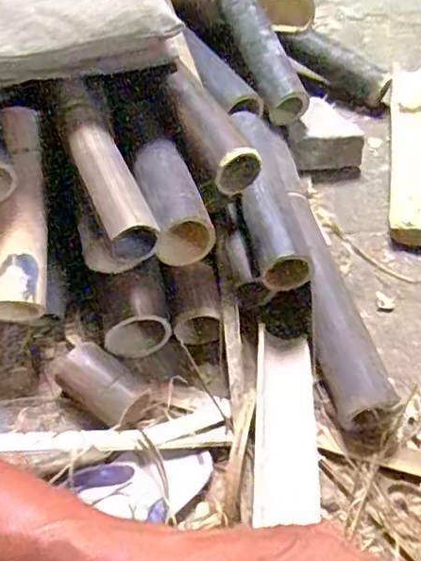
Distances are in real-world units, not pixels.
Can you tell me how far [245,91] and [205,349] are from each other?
1.266 feet

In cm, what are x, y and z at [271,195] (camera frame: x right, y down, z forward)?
(7.6, -10.7, 72.4)

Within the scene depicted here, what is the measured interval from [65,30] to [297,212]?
0.34m

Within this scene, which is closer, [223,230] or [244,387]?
[244,387]

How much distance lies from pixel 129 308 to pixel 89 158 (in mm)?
176

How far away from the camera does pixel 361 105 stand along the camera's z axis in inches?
39.61

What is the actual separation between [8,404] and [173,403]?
177 millimetres

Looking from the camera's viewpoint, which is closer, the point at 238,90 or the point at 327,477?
the point at 327,477

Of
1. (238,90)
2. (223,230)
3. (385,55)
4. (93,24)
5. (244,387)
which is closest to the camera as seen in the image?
(93,24)

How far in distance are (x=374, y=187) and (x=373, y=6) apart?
649mm

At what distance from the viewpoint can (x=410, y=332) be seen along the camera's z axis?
732 millimetres

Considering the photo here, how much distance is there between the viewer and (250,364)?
0.65 metres

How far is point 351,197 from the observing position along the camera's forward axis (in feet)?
2.88

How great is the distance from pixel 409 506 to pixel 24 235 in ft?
1.57

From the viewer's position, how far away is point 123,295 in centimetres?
67.8

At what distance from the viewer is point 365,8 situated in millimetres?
1314

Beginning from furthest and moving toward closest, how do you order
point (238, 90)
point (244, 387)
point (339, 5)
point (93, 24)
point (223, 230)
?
point (339, 5) → point (238, 90) → point (223, 230) → point (244, 387) → point (93, 24)

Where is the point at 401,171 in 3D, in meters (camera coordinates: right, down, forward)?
(0.299, -0.170, 0.906)

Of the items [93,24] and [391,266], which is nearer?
[93,24]

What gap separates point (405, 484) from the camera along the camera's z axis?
0.59 metres

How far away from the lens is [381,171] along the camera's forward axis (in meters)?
0.92

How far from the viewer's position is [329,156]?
0.89 m

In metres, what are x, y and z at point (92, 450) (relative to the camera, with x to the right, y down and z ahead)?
(-0.115, 0.166, 0.575)
